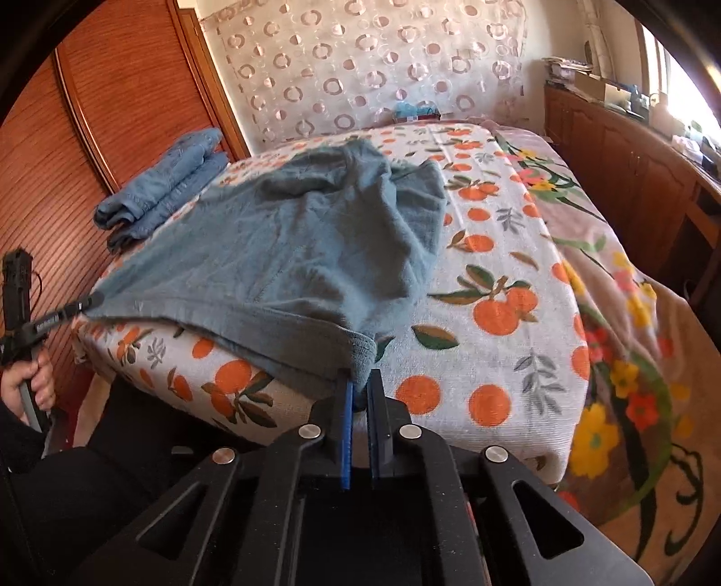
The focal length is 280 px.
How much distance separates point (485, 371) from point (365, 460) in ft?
0.238

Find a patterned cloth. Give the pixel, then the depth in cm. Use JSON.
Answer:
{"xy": [361, 68], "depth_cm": 144.5}

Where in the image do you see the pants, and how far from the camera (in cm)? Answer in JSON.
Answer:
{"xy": [293, 253], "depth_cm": 20.1}

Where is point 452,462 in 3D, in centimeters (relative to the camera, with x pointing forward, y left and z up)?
(6.1, -2.5, -4.0)

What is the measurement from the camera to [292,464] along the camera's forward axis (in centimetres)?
6.2

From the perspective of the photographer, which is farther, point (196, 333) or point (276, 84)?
point (276, 84)

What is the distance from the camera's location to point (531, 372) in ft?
0.384

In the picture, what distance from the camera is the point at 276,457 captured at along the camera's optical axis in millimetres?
64

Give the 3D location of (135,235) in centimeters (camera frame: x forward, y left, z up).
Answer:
(36.4, 38.9, 12.5)

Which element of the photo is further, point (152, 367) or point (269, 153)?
point (269, 153)

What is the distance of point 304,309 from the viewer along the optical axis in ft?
0.504

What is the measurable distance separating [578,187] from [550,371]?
0.938m

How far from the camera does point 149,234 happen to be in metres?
0.387

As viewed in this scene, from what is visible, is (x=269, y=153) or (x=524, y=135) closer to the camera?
(x=269, y=153)

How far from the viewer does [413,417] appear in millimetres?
120

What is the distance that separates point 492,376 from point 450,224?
0.421ft

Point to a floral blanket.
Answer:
(622, 361)

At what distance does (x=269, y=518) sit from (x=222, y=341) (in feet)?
0.463

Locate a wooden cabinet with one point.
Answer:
(631,171)

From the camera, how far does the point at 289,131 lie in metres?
1.914

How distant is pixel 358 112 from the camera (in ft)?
5.685
